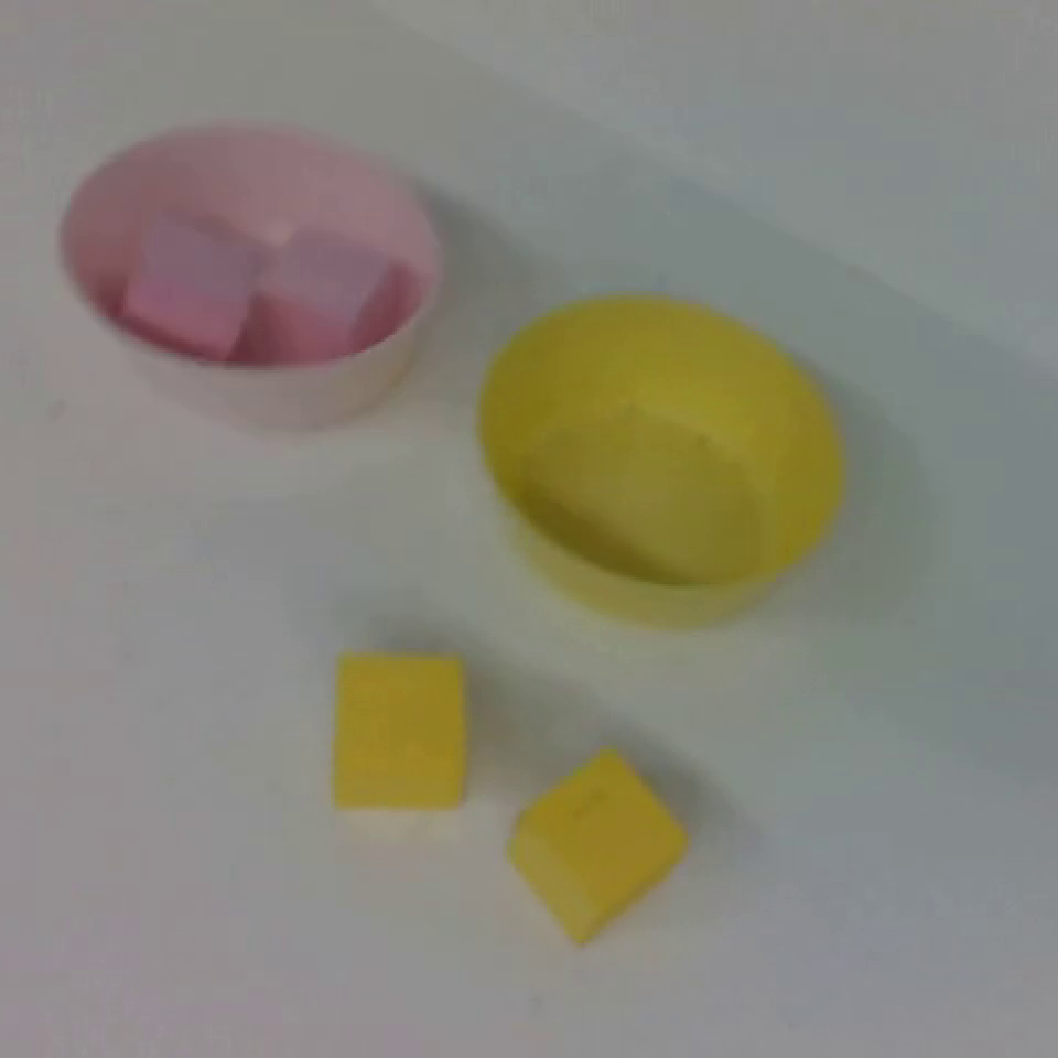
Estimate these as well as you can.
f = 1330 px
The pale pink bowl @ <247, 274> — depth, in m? 0.498 metres.
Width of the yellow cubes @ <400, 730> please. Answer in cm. 3.8 centimetres.
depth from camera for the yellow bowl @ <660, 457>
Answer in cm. 51.3 centimetres.
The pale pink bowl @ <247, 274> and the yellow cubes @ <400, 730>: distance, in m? 0.203 metres.
